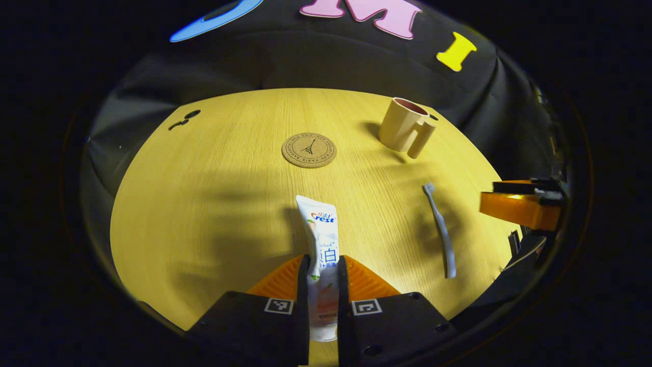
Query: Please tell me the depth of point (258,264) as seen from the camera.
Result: 14.3 centimeters
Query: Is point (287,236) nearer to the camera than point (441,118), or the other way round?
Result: point (287,236)
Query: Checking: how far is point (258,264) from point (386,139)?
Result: 31.7 centimeters
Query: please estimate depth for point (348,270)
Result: 10.7 centimeters
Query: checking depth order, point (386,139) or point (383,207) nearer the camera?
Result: point (383,207)
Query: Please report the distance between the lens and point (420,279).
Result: 14.9 centimeters
